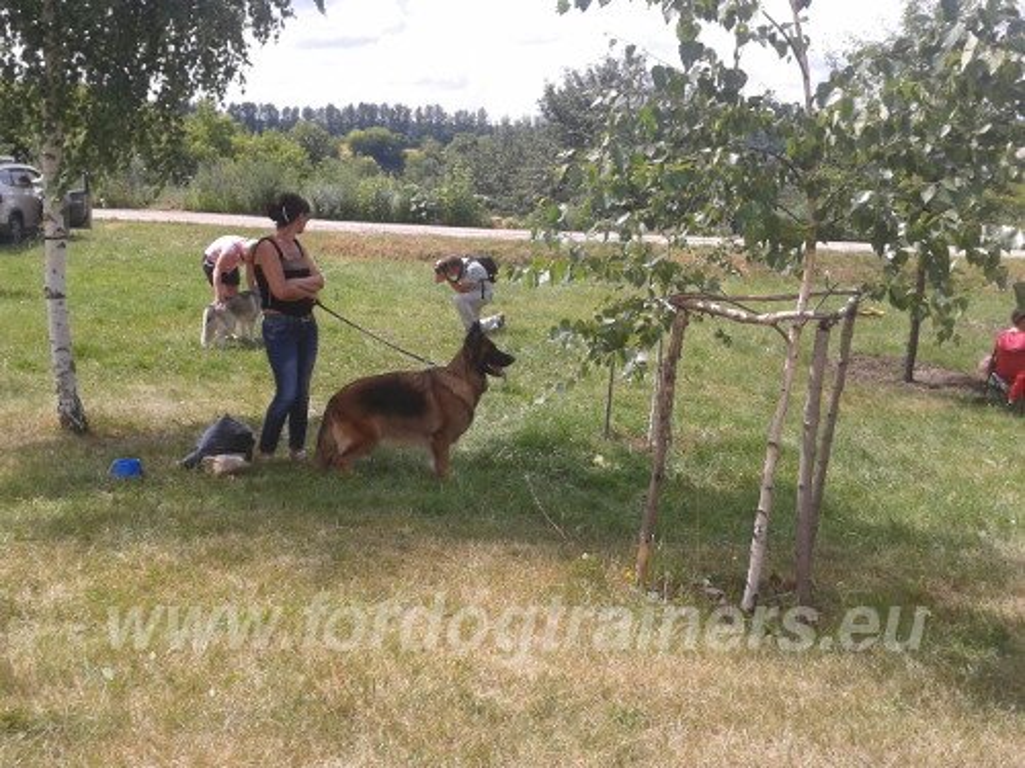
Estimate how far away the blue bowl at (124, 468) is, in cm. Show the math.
Opposite edges: (109, 468), (143, 468)
Actual size ≈ 22.9 cm
Size in the image = 143 - 109 = 34 px
Focal length ≈ 1110 px
Depth = focal length × actual size / size in the image = 1110 × 22.9 / 34 = 747.6 cm
